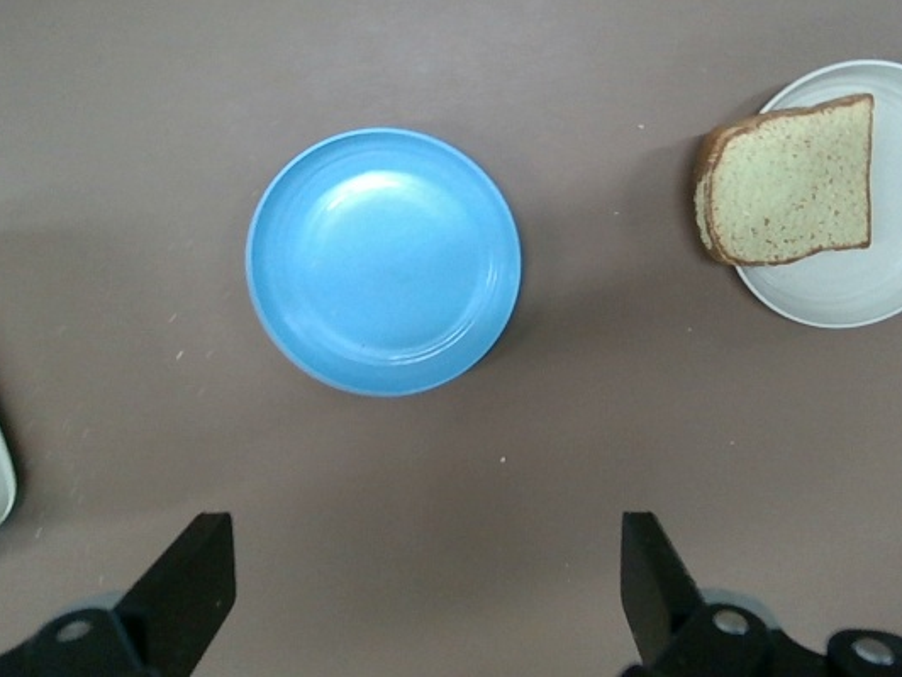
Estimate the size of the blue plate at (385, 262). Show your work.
True size ≈ 19.9 cm
Opposite edges: (248, 262), (519, 262)
Size in pixels = 519 − 248 = 271 px
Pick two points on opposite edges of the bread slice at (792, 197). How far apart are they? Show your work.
True size ≈ 10.9 cm
Opposite edges: (775, 112), (804, 256)
Size in pixels = √((804 − 775)² + (256 − 112)²) = 147 px
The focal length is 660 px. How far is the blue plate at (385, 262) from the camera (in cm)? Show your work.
Depth = focal length × true size ÷ size in pixels = 660 × 19.9 ÷ 271 = 48.5 cm
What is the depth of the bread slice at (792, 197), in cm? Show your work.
Depth = focal length × true size ÷ size in pixels = 660 × 10.9 ÷ 147 = 48.9 cm
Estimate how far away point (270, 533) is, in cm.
54.7
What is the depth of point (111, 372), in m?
0.51
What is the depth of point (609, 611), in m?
0.57
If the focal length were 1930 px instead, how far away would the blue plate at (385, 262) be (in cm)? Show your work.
Depth = focal length × true size ÷ size in pixels = 1930 × 19.9 ÷ 271 = 141.7 cm
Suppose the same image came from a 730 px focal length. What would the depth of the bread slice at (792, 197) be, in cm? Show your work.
Depth = focal length × true size ÷ size in pixels = 730 × 10.9 ÷ 147 = 54.1 cm
